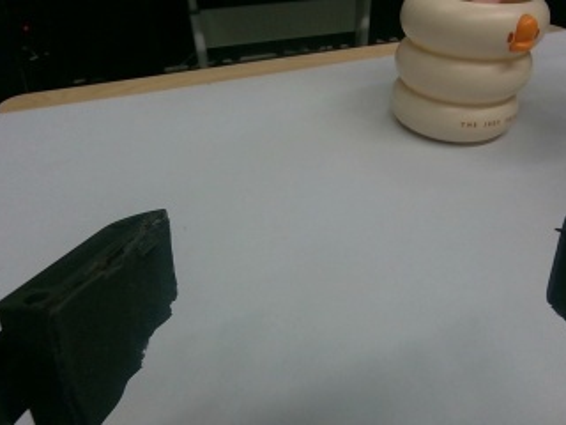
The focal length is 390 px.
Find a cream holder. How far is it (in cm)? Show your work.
Pixel: (462, 54)
Edges: (396, 60), (529, 74)
Span in pixels = √((529 − 396)² + (74 − 60)²) = 134 px
True span ≈ 9.6 cm
Distance from the camera = focal length × true span ÷ span in pixels = 390 × 9.6 ÷ 134 = 27.9 cm
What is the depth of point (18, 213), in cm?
23.3
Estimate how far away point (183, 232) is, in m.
0.223
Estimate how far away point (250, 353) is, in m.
0.167
